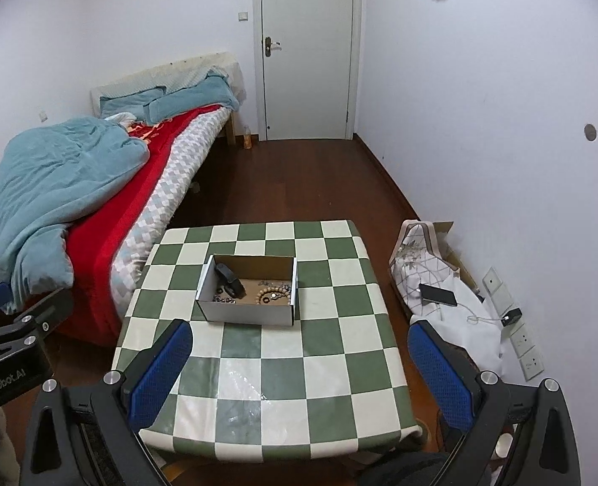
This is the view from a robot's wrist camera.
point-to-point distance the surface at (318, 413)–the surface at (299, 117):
2.4 meters
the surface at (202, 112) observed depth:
1.6 meters
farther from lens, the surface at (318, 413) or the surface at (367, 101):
the surface at (367, 101)
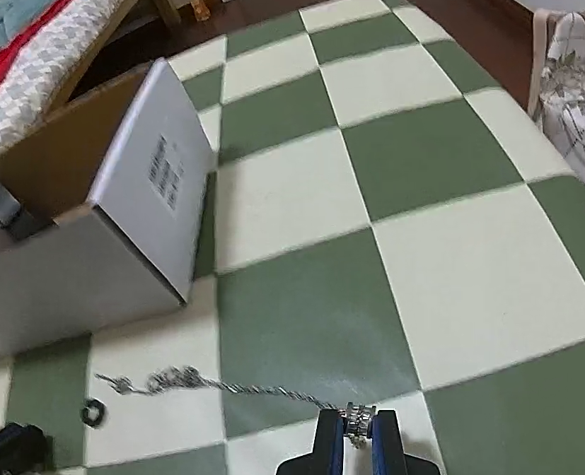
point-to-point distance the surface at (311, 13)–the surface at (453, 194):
0.3 meters
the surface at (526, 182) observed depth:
0.2 meters
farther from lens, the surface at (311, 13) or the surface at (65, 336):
the surface at (311, 13)
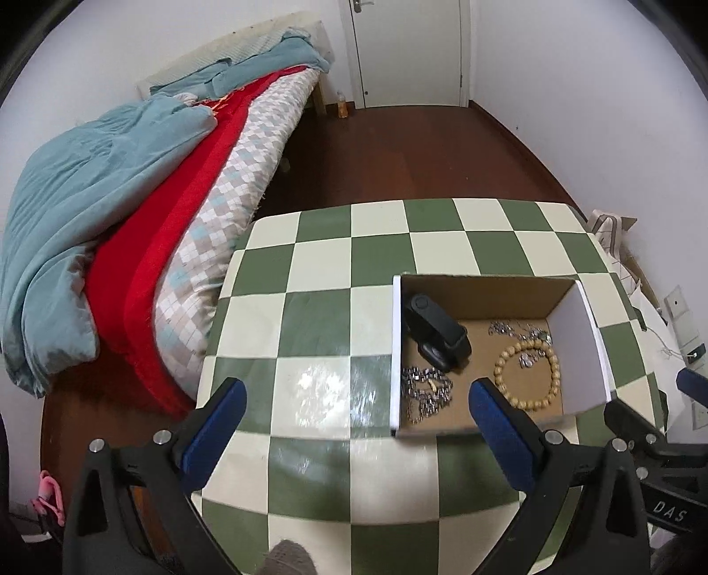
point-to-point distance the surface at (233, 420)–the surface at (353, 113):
2.2 meters
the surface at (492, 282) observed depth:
0.2 meters
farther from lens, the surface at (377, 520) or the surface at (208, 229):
the surface at (208, 229)
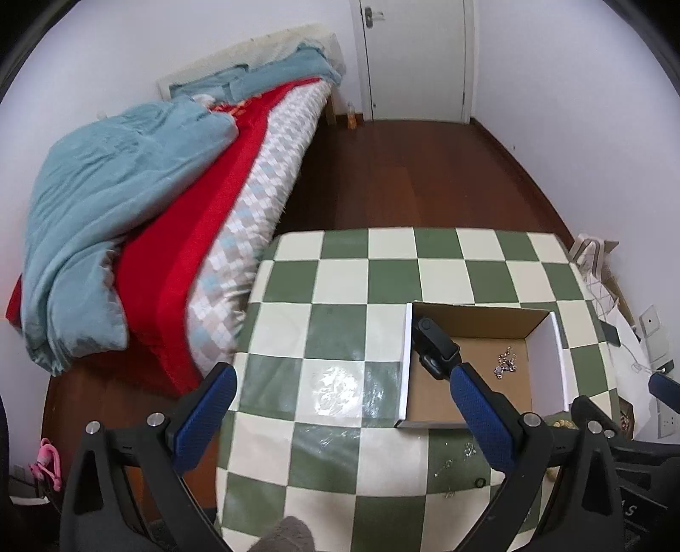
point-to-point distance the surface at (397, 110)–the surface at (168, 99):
2.0 meters
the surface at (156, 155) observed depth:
0.5 meters
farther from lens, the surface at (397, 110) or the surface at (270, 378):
the surface at (397, 110)
